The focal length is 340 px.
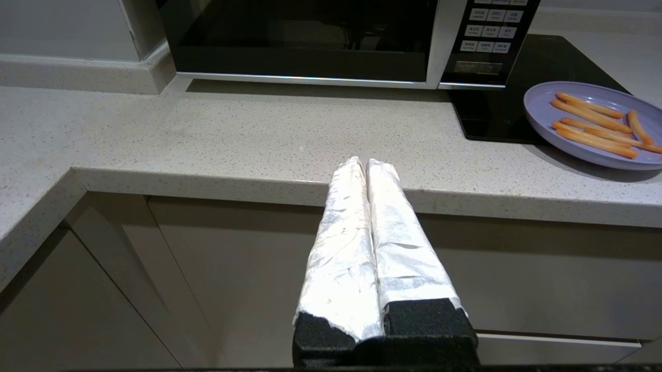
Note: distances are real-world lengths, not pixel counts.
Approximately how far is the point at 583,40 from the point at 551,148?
0.483 metres

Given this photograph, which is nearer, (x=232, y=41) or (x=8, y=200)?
(x=8, y=200)

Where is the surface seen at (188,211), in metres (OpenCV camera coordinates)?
(-0.189, 0.028, 0.437)

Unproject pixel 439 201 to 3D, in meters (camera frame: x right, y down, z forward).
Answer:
(0.117, 0.014, 0.375)

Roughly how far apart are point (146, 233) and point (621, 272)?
644mm

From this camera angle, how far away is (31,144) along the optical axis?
1.374 feet

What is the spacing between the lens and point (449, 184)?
1.218 feet

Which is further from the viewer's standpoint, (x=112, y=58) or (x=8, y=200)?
(x=112, y=58)

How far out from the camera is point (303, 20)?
18.06 inches

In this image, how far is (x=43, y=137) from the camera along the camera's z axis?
430 millimetres

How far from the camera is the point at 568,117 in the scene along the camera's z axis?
468mm

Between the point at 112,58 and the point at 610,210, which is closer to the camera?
the point at 610,210

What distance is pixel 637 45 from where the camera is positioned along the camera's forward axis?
28.19 inches

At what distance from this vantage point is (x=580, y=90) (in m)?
0.490

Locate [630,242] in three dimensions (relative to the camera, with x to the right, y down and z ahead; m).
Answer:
(0.349, 0.063, 0.396)

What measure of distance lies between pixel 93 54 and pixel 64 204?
25.2cm

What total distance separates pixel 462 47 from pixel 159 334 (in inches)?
28.96

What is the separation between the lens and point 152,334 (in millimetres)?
637

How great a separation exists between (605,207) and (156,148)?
20.54 inches

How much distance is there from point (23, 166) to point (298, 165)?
12.68 inches

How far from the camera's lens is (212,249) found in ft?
1.607
